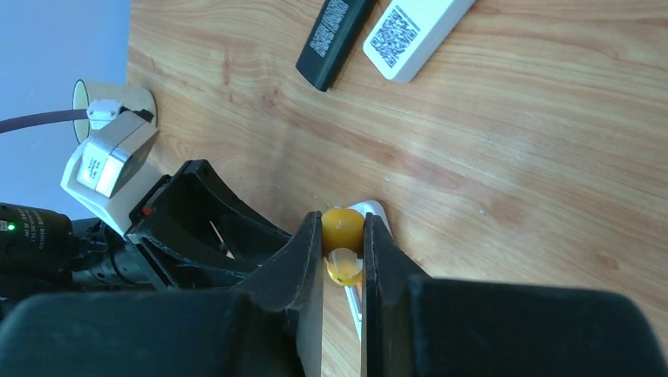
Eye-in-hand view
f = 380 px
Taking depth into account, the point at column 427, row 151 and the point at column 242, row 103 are 220 millimeters apart.
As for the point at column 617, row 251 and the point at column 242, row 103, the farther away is the point at column 242, row 103.
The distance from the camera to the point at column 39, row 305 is 36 millimeters.
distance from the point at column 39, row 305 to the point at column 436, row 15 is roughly 214 millimeters
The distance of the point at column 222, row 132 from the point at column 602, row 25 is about 348 millimeters.
